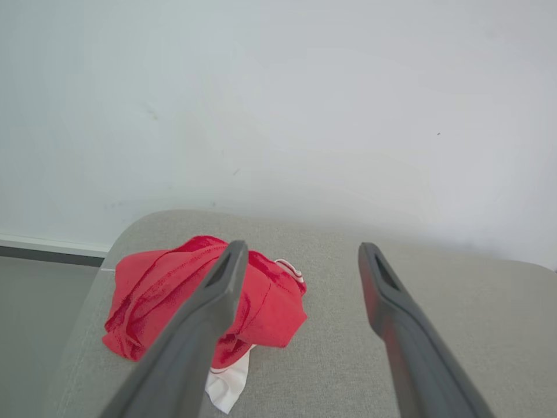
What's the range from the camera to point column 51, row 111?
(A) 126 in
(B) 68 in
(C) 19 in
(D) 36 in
C

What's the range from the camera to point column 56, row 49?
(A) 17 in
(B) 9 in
A

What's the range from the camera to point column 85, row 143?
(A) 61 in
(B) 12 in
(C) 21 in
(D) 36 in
C

